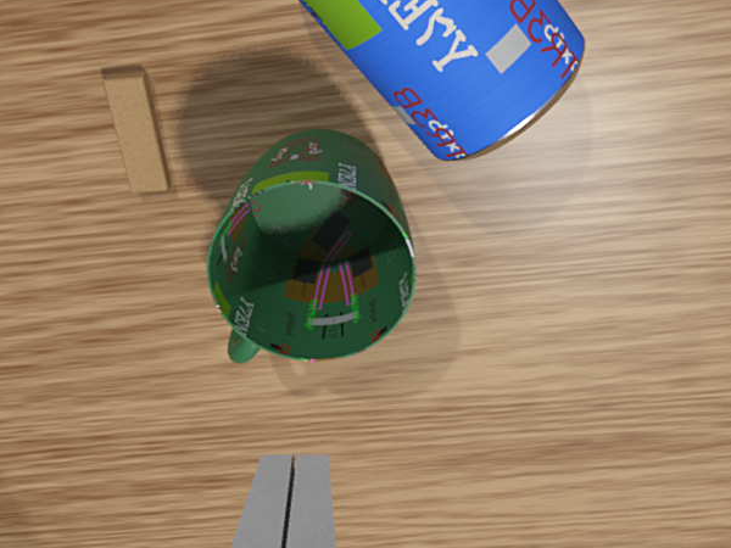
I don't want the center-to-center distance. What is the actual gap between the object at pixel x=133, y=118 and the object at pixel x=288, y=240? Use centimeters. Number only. 3.6
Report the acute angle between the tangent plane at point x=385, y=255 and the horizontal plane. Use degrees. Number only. 82
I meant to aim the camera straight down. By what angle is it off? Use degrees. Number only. 30
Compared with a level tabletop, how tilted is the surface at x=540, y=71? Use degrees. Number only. 27
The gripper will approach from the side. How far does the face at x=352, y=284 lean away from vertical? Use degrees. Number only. 7
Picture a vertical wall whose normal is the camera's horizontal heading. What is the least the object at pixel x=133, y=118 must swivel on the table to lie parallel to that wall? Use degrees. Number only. 85
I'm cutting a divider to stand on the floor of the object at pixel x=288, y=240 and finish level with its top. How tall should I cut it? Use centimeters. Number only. 7.3
